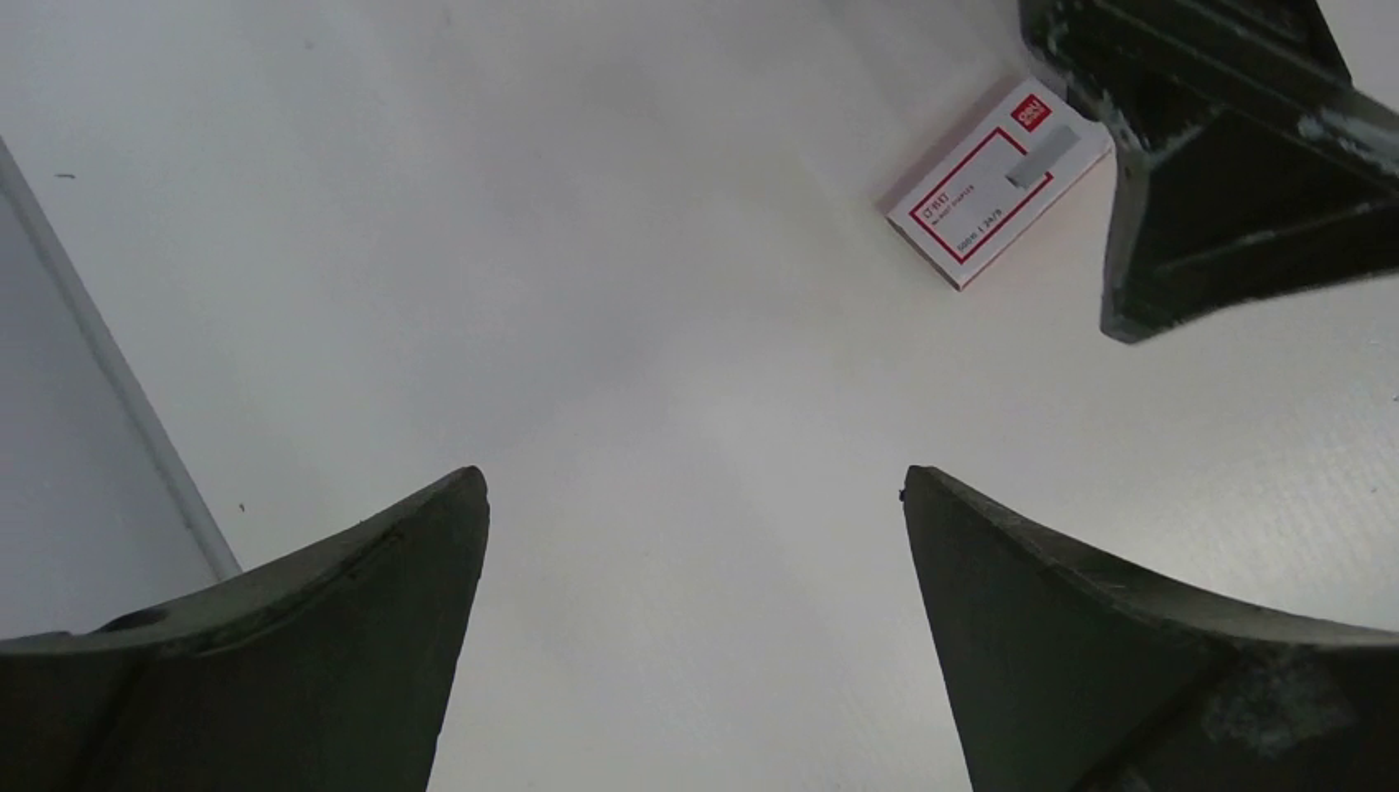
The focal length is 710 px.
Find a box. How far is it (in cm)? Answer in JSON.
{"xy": [995, 182], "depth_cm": 25.3}
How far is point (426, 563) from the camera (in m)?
0.115
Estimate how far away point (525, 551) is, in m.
0.313
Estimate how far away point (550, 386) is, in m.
0.306
